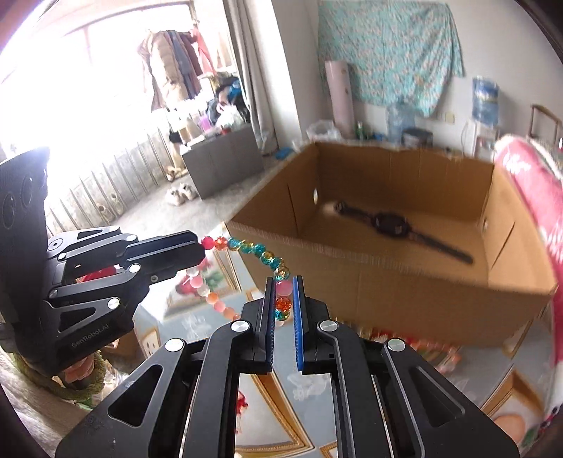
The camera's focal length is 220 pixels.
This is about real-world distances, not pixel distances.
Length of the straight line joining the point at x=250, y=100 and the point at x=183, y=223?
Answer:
about 112 cm
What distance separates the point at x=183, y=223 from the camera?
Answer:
about 132 cm
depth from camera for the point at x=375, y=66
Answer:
about 137 cm
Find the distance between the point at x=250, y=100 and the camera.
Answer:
about 154 cm
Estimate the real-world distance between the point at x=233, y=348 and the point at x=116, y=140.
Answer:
about 242 cm
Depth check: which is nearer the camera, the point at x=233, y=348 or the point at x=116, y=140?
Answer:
the point at x=233, y=348
